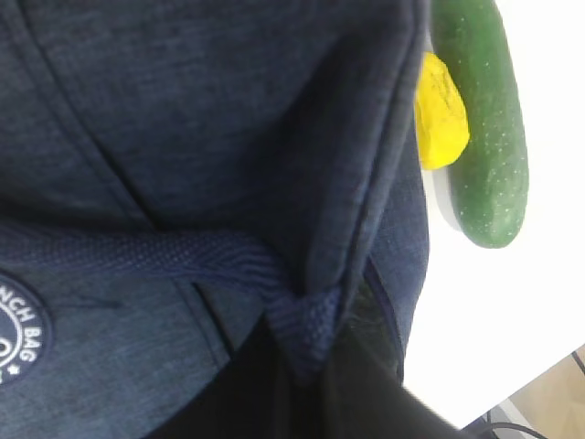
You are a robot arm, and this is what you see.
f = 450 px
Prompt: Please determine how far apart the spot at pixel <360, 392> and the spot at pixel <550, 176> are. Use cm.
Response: 30.9 centimeters

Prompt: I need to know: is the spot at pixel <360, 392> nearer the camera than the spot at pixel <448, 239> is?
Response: yes

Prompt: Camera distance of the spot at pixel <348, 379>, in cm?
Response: 7.7 centimeters

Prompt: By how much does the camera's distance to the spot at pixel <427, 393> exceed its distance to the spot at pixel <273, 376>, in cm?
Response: 24.1 centimeters

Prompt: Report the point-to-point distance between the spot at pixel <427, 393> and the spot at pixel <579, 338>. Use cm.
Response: 13.0 centimeters

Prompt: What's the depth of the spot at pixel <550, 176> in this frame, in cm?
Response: 32.4 centimeters

